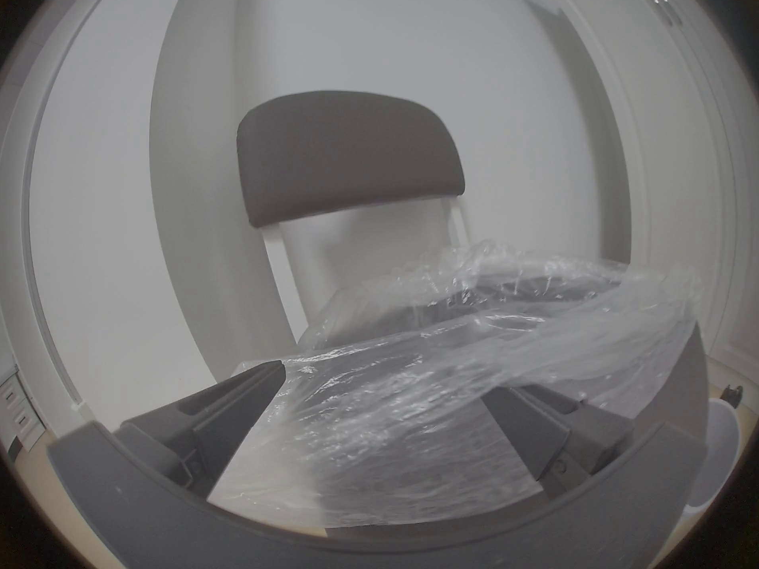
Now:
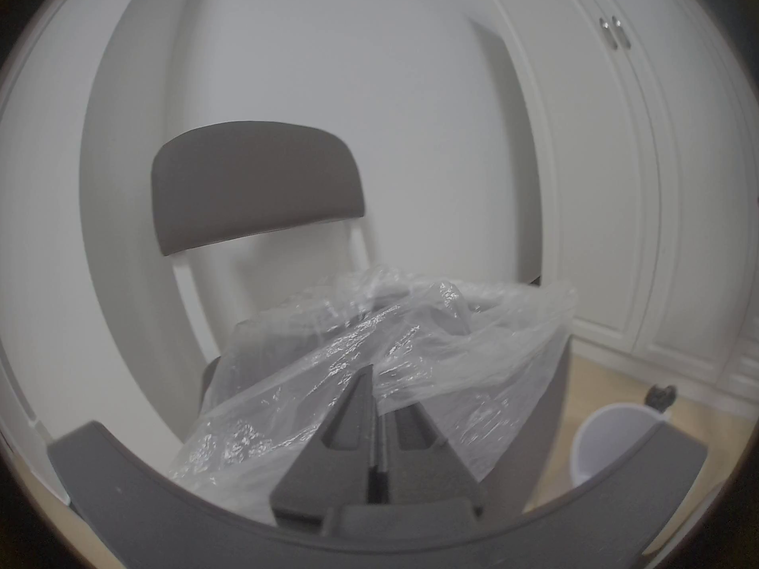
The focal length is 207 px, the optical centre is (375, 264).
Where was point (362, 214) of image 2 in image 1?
[462, 192]
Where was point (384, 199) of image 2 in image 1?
[475, 180]
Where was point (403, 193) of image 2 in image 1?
[493, 174]
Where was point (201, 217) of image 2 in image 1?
[300, 182]
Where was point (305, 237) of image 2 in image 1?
[396, 217]
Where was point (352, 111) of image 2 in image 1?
[436, 88]
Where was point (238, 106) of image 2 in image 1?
[318, 84]
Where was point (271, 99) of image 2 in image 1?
[353, 76]
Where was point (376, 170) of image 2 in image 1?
[466, 149]
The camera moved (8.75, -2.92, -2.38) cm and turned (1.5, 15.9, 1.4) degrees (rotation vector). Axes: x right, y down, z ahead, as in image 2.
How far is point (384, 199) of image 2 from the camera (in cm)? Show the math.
In image 1: (475, 180)
Lens distortion: too large to triangulate
Estimated depth ≈ 56.8 cm
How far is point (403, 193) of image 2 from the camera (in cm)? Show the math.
In image 1: (493, 174)
Lens distortion: too large to triangulate
Estimated depth ≈ 58.9 cm
